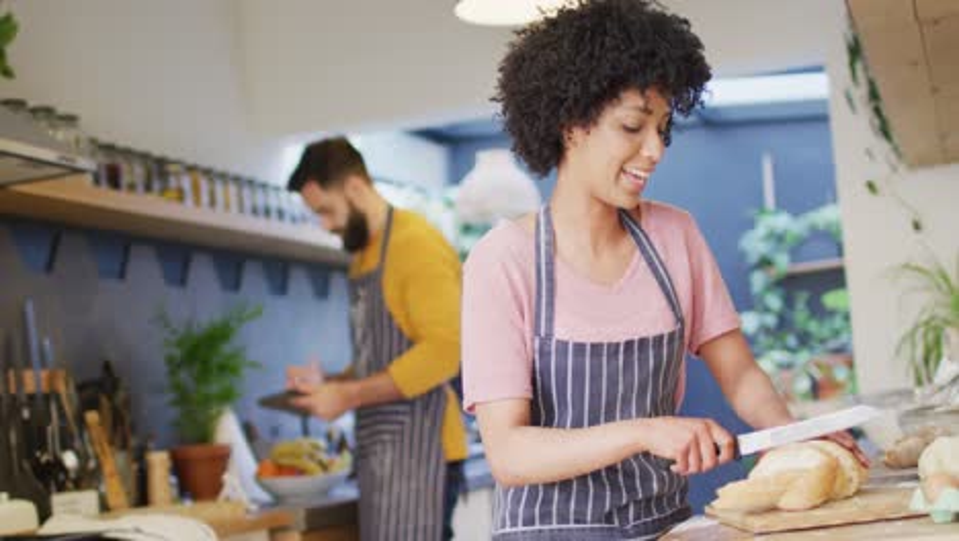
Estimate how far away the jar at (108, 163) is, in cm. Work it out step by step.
Edge pixels: (110, 144), (111, 189)
Real size ≈ 11.8 cm
Size in pixels = sqrt((111 - 110)^2 + (189 - 144)^2) = 45 px
Focal length ≈ 1340 px
Depth = focal length * real size / size in pixels = 1340 * 11.8 / 45 = 351.4 cm
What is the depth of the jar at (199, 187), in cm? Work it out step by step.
Edge pixels: (198, 169), (200, 206)
Real size ≈ 10.7 cm
Size in pixels = sqrt((200 - 198)^2 + (206 - 169)^2) = 37 px
Depth = focal length * real size / size in pixels = 1340 * 10.7 / 37 = 387.5 cm
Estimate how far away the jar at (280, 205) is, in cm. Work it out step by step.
Edge pixels: (279, 186), (279, 221)
Real size ≈ 11.4 cm
Size in pixels = 221 - 186 = 35 px
Depth = focal length * real size / size in pixels = 1340 * 11.4 / 35 = 436.5 cm
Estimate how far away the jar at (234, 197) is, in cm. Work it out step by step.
Edge pixels: (233, 177), (233, 212)
Real size ≈ 11.0 cm
Size in pixels = 212 - 177 = 35 px
Depth = focal length * real size / size in pixels = 1340 * 11.0 / 35 = 421.1 cm
